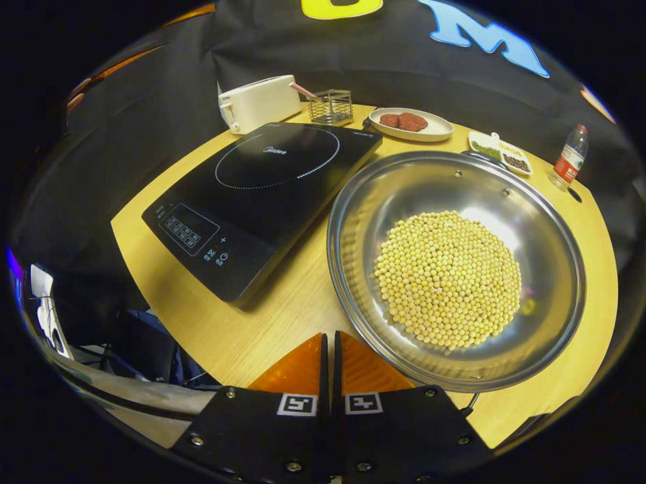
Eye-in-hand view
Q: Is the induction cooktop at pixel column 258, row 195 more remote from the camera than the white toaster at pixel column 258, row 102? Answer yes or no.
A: no
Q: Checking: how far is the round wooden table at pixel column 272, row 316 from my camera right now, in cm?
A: 19.2 centimetres
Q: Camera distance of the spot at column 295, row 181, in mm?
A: 248 millimetres
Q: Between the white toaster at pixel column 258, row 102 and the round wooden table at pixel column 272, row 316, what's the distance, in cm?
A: 53.6 centimetres
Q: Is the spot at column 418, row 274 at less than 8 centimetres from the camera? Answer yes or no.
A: no
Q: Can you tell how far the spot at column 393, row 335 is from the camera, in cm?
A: 15.8 centimetres
